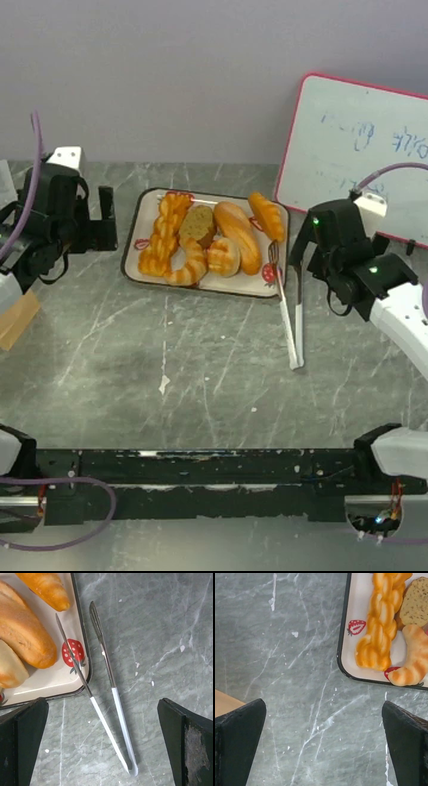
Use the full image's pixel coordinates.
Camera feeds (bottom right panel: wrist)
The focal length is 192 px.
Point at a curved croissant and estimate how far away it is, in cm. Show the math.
Location: (413, 655)
Edge pixels: (406, 685), (423, 629)
Span in pixels = √((423 - 406)² + (685 - 629)²) = 59 px
Real span ≈ 10.6 cm
Depth = focal length × real span / span in pixels = 192 × 10.6 / 59 = 34.5 cm
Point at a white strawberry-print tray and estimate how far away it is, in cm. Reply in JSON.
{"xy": [356, 599], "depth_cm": 38.5}
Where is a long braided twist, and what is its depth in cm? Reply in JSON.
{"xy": [380, 622], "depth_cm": 36.2}
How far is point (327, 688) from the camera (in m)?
0.38
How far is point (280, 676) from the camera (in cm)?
37.5
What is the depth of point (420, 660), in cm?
34.4
